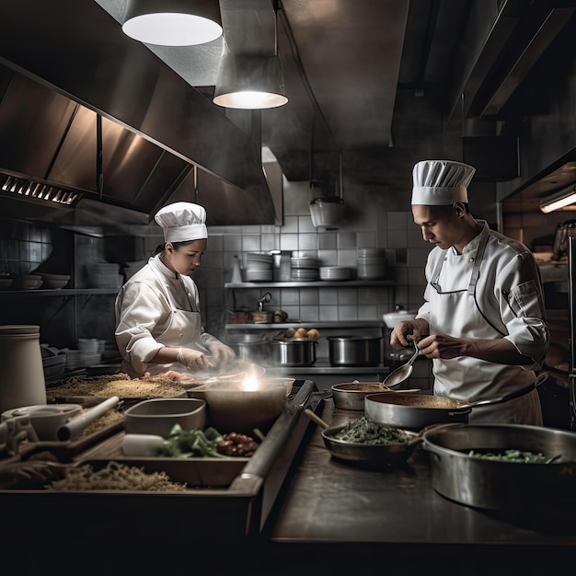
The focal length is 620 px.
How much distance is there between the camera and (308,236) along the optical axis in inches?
228

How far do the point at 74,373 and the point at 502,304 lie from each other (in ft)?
8.36

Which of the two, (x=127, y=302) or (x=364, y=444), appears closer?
(x=364, y=444)

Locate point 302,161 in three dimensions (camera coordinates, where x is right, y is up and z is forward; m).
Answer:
(0.13, 1.14, 5.53)

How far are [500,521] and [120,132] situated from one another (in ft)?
10.9

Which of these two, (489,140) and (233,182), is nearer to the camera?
(233,182)

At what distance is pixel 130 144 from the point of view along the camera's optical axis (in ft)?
13.1

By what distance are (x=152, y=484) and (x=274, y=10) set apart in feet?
6.10

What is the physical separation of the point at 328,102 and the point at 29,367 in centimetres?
271

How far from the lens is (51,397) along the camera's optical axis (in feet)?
6.52

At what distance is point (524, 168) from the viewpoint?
436 centimetres

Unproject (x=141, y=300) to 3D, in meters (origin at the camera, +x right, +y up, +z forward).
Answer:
(-0.71, -0.06, 2.98)

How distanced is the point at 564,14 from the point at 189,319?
223 centimetres

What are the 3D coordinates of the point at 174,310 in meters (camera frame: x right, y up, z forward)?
(-0.59, -0.12, 3.19)

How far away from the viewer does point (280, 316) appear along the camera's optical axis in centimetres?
550

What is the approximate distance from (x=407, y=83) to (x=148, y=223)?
274cm

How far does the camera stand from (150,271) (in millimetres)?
3178

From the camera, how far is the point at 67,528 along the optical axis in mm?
1149

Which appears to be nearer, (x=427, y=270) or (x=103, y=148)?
(x=427, y=270)

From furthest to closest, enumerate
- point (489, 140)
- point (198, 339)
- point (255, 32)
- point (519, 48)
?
point (489, 140)
point (198, 339)
point (519, 48)
point (255, 32)

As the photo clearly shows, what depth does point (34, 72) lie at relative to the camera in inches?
62.5

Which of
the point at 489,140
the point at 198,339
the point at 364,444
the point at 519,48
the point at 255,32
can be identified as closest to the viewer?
the point at 364,444

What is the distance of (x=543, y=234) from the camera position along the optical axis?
5.43m
